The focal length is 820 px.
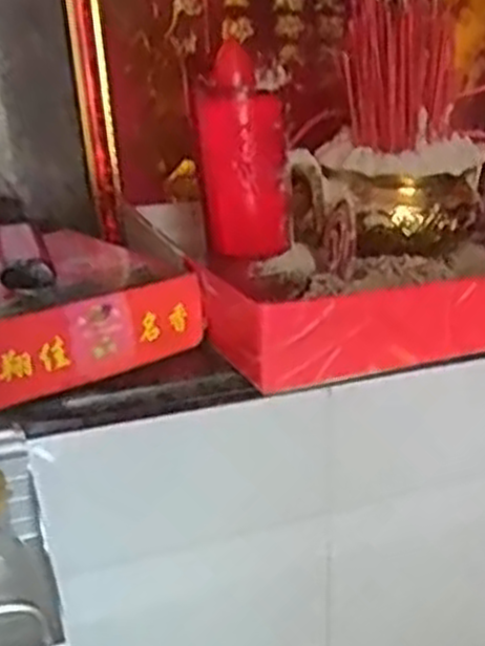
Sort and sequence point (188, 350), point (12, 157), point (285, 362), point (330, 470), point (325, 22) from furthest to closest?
point (330, 470) > point (325, 22) > point (12, 157) > point (188, 350) > point (285, 362)

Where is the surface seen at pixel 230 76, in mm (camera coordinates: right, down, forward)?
(-4, -121, 431)

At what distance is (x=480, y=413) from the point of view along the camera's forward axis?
2.127 feet

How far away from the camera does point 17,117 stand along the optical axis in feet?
1.588

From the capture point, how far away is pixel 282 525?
635 millimetres

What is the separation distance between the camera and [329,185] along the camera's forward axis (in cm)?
48.0

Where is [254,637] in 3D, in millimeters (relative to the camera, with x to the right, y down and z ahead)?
(9, 263, 664)

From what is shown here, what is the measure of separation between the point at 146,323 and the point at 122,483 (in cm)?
22.1

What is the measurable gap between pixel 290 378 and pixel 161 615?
350mm

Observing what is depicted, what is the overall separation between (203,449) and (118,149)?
20.6 centimetres

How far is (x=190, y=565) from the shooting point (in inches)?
24.44

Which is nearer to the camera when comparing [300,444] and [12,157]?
[12,157]

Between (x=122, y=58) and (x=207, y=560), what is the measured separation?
0.354m

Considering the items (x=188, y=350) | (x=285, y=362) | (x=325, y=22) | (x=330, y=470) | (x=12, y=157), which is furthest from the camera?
(x=330, y=470)

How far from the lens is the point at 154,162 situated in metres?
0.550

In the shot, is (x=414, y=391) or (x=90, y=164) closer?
(x=90, y=164)

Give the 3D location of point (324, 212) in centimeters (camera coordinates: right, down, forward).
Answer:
(4.9, -6.2, 48.3)

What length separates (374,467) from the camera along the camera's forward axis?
2.097 feet

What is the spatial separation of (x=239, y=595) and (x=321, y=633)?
0.308 ft

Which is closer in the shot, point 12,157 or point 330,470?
point 12,157

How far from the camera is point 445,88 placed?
455mm

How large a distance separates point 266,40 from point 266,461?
11.35 inches

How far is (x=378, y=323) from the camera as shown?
0.362 meters
